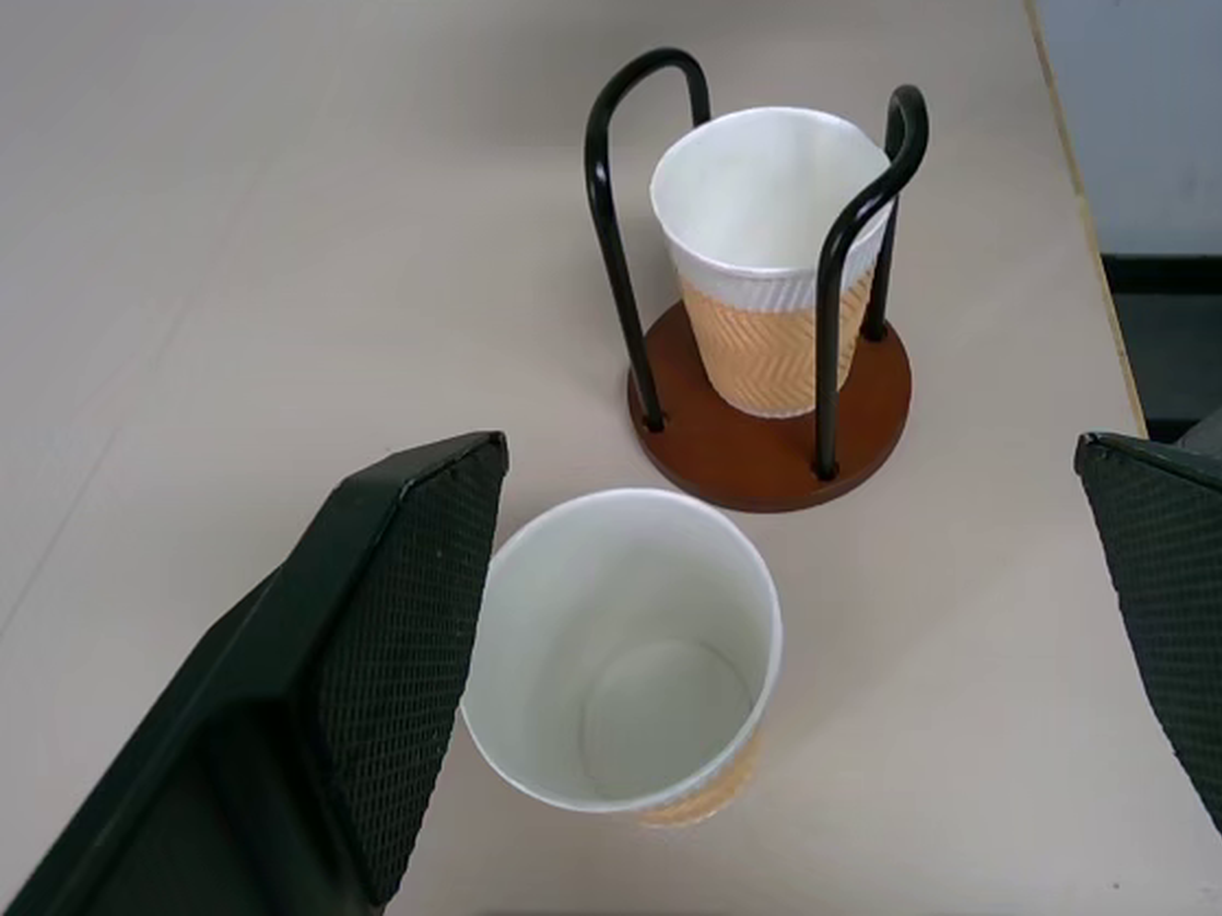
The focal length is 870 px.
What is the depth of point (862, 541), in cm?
29.1
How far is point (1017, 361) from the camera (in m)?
0.325
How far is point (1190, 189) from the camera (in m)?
0.964
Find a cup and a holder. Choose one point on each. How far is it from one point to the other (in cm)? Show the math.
Cup: at (750, 189), depth ≈ 28.6 cm
Holder: at (731, 458), depth ≈ 30.4 cm
Offset in the image plane ≈ 9.1 cm
Depth offset = 30.4 - 28.6 = 1.8 cm
Distance = √(offset in the image plane² + depth offset²) = √(9.1² + 1.8²) = 9.3 cm
